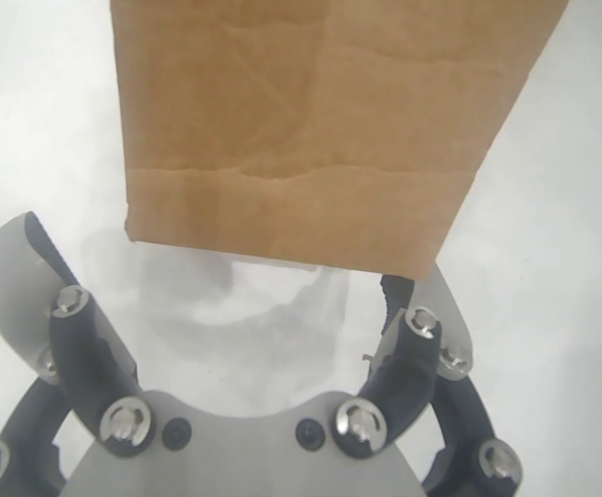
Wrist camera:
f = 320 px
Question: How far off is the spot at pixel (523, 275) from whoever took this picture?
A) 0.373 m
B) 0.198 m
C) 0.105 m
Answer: B

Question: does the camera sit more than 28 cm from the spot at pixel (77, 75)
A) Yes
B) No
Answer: B

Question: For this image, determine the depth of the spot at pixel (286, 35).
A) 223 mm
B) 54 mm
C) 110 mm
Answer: B

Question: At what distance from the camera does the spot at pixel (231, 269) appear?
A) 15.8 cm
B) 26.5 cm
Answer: A

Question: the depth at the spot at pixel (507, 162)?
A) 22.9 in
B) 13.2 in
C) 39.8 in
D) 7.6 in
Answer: D

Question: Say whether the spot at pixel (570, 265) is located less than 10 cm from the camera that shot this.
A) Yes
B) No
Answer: B

